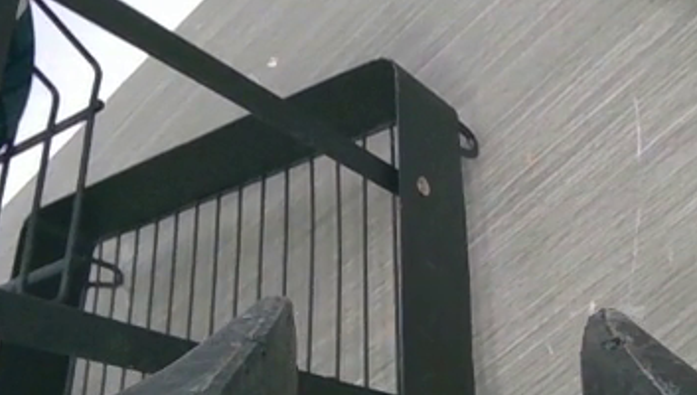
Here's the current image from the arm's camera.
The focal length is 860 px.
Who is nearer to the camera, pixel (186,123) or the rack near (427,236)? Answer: The rack near (427,236).
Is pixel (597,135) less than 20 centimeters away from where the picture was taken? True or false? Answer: False.
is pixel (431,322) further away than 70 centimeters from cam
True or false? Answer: False.
